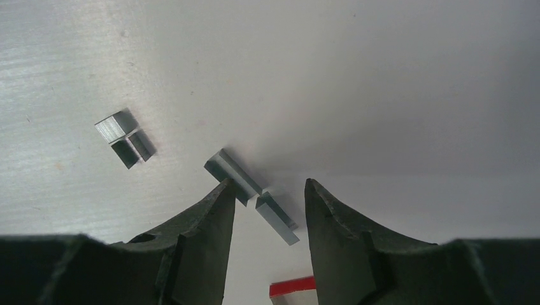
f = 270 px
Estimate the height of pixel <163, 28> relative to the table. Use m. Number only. 0.000
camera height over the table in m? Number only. 0.142
